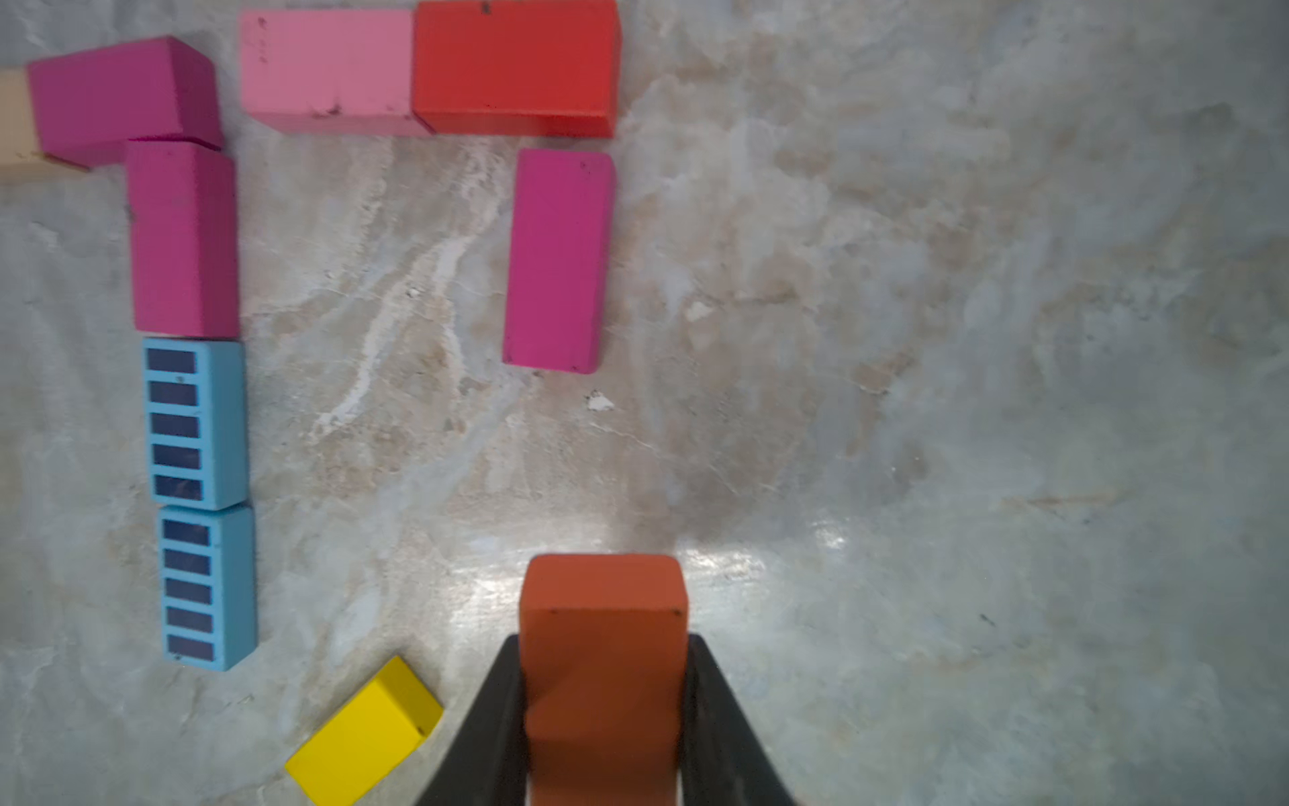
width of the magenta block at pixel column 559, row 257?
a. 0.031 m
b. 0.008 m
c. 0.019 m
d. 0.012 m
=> a
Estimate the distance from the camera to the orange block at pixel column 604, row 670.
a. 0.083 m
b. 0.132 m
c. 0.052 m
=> a
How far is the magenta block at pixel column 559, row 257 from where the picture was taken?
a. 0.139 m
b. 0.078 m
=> a
